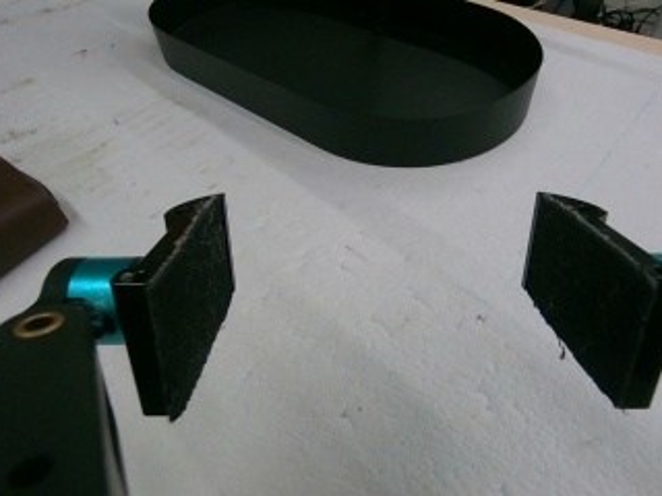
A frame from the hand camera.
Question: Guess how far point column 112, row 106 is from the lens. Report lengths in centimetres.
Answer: Its depth is about 30.0 centimetres.

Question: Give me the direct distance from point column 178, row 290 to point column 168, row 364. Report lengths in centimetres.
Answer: roughly 1.3 centimetres

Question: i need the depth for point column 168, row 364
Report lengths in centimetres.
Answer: Somewhere near 7.9 centimetres.

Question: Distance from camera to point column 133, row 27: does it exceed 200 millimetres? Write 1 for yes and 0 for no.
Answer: 1

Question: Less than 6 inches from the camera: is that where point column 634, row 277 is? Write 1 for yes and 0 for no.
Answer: 1

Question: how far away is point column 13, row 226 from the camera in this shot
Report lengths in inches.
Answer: Roughly 7.8 inches.

